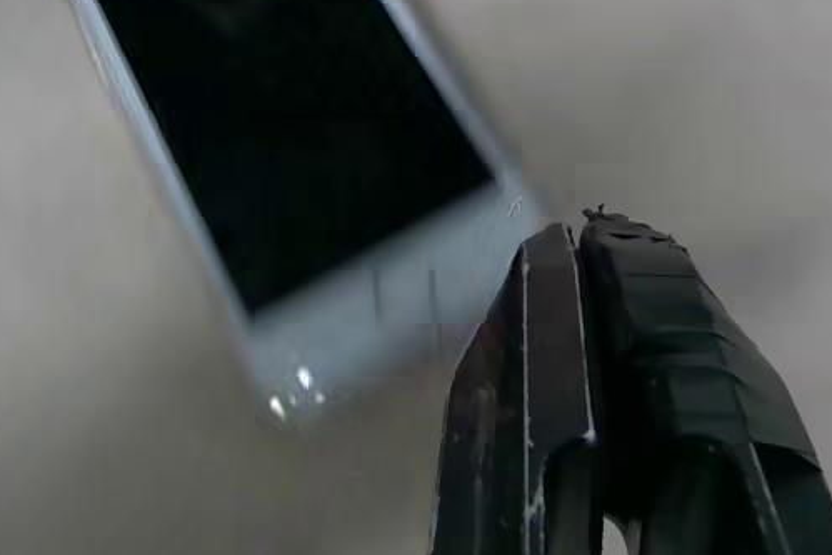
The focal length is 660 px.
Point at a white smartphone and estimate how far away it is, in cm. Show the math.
Location: (357, 210)
Endpoints: (157, 172), (427, 37)
Span in the image = √((427 - 157)² + (172 - 37)²) = 302 px
Actual span ≈ 6.1 cm
Distance = focal length × actual span / span in the image = 660 × 6.1 / 302 = 13.3 cm
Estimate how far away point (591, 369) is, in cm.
6.3
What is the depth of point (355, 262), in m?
0.128
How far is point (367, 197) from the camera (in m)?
0.132
